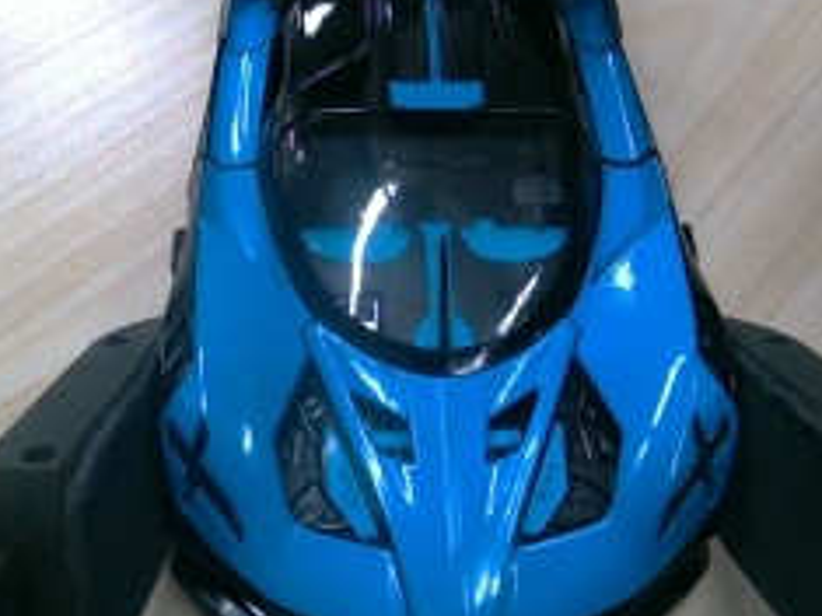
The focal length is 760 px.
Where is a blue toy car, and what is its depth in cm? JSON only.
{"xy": [449, 425], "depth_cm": 7.7}
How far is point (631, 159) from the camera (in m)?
0.09
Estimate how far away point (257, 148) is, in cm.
9.3
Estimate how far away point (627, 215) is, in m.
0.09
